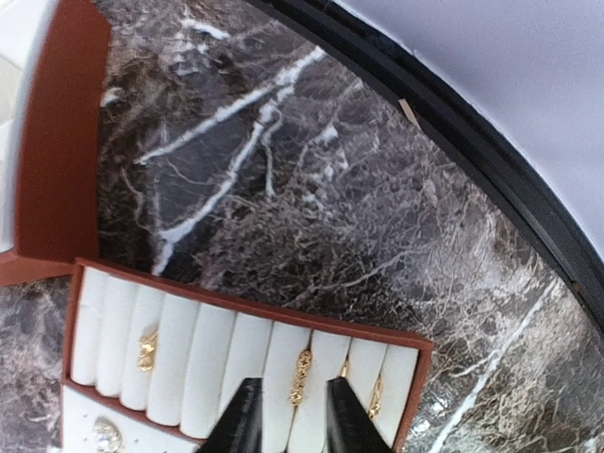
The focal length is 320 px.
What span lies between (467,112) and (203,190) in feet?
0.598

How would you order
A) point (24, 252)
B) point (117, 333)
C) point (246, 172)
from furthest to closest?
point (246, 172) > point (117, 333) > point (24, 252)

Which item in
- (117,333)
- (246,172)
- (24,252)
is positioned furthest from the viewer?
(246,172)

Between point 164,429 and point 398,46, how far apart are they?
0.275m

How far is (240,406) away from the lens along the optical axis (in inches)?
2.91

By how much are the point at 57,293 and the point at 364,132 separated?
18.7 cm

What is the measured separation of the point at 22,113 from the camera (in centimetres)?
10.1

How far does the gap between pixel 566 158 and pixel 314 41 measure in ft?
0.596

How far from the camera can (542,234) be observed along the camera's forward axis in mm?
153

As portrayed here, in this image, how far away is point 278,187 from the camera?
0.482ft

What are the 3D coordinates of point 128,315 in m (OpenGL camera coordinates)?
(-0.069, -0.037, -0.121)

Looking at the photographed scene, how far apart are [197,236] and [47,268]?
7.7cm

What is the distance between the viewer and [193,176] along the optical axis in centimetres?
15.1

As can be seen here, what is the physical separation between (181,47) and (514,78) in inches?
8.12

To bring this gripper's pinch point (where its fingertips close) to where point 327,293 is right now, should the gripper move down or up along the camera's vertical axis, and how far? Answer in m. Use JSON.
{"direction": "up", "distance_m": 0.024}

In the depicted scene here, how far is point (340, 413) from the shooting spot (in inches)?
2.79

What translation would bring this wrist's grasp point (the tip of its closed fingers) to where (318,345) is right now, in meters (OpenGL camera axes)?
(0.009, 0.008, -0.020)

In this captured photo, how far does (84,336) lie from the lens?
121 mm

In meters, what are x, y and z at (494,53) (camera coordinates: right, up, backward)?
(0.124, 0.107, -0.152)

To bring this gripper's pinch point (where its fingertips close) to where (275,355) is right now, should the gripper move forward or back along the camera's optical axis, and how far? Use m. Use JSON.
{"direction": "forward", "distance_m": 0.020}

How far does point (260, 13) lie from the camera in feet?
0.551

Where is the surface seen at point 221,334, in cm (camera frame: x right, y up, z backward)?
(-2.7, -4.0, -11.6)

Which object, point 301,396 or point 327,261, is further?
point 327,261

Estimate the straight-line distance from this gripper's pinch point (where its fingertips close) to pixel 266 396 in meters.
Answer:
0.024

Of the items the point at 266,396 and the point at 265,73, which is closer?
the point at 266,396

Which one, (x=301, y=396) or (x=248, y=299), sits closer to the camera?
(x=301, y=396)

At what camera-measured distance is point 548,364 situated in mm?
120
